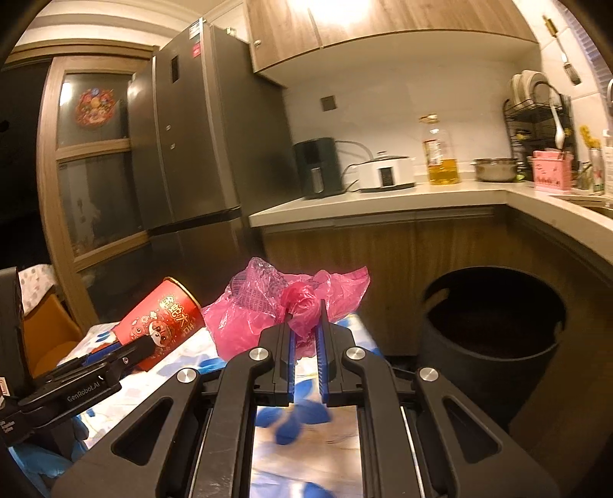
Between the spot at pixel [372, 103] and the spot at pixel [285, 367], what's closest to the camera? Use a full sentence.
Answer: For the spot at pixel [372, 103] versus the spot at pixel [285, 367], closer to the camera is the spot at pixel [285, 367].
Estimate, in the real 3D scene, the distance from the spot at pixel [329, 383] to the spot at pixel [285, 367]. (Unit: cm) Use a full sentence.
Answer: A string stretched from the spot at pixel [329, 383] to the spot at pixel [285, 367] would measure 1.7 centimetres.
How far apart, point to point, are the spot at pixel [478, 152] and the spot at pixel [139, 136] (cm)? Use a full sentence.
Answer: A straight line from the spot at pixel [478, 152] to the spot at pixel [139, 136] would be 184.5 centimetres long.
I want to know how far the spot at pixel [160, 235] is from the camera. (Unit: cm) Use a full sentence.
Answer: Relative to the camera, the spot at pixel [160, 235] sits at a depth of 108.0 centimetres.
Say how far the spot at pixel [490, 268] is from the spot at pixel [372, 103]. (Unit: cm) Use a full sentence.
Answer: The distance from the spot at pixel [490, 268] to the spot at pixel [372, 103] is 117.5 centimetres.
